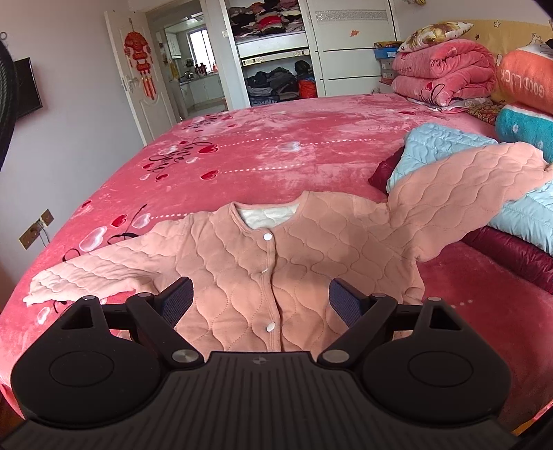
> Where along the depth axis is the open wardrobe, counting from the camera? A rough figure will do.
201 cm
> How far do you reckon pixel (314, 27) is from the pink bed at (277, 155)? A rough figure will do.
203 cm
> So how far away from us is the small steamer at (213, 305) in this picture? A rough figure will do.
I can't tell, because I don't see any small steamer.
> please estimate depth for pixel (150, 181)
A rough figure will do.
56 cm
